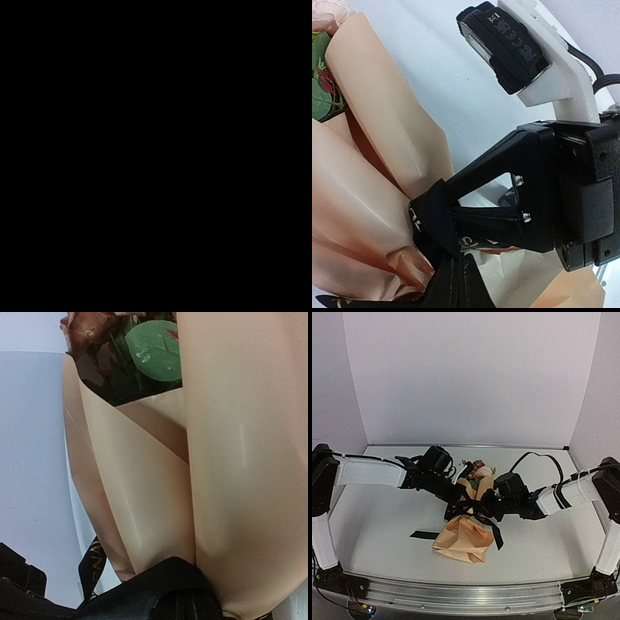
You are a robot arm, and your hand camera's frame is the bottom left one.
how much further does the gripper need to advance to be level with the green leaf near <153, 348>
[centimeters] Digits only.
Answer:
6.0
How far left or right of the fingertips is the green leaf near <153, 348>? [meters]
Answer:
0.018 left
